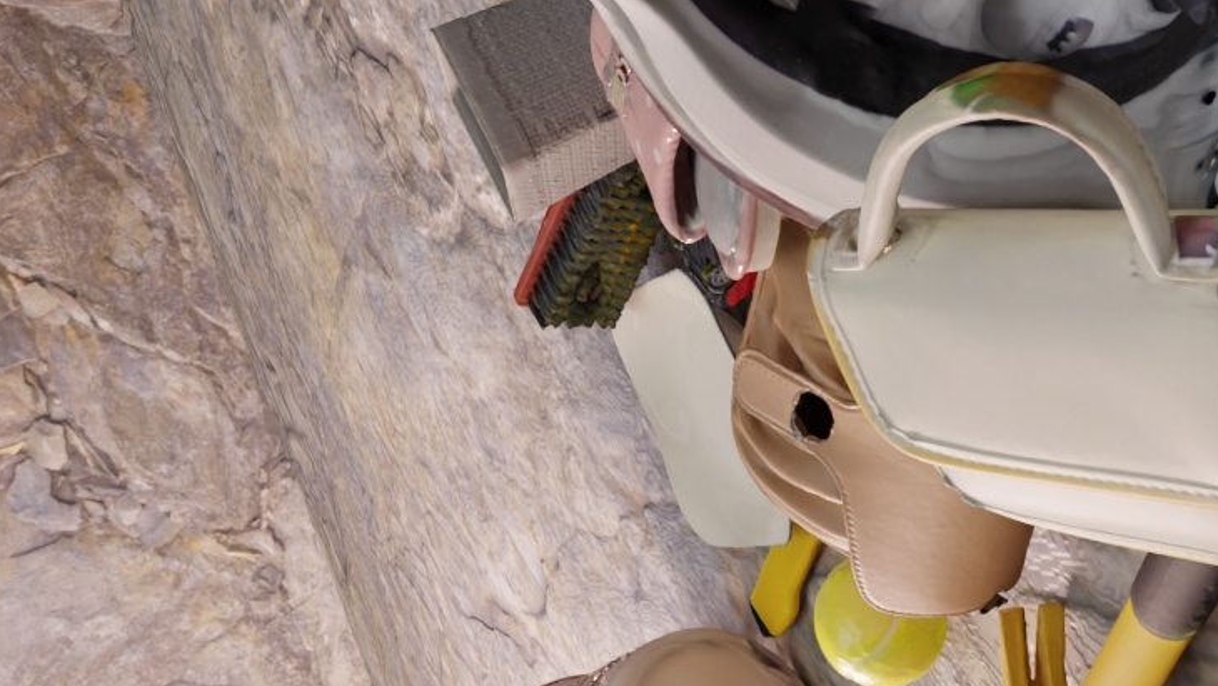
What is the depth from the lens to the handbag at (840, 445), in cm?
62.3
